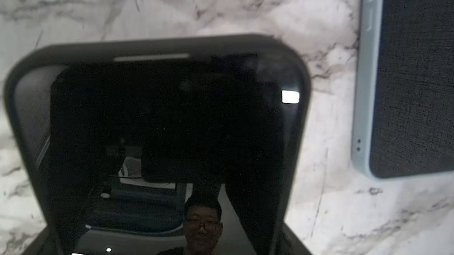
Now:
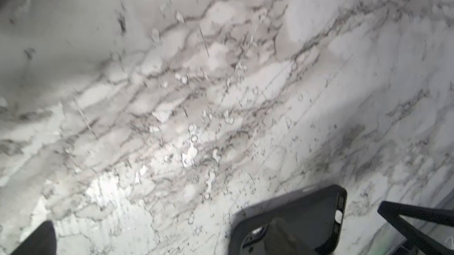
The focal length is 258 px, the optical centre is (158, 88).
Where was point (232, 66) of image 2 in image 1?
out of view
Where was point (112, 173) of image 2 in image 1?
out of view
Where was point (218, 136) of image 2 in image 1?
out of view
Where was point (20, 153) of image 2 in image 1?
out of view
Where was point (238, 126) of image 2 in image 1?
out of view
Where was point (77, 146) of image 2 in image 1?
out of view
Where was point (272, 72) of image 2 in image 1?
out of view
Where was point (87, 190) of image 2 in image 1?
out of view
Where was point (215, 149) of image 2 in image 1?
out of view
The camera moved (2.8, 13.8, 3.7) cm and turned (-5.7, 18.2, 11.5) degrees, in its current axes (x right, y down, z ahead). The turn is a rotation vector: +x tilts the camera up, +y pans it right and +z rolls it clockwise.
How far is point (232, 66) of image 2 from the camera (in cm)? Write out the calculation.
In image 1: out of view, so can't triangulate
Estimated depth ≈ 18.1 cm
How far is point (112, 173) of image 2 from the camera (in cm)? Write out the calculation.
In image 1: out of view, so can't triangulate
Estimated depth ≈ 15.6 cm
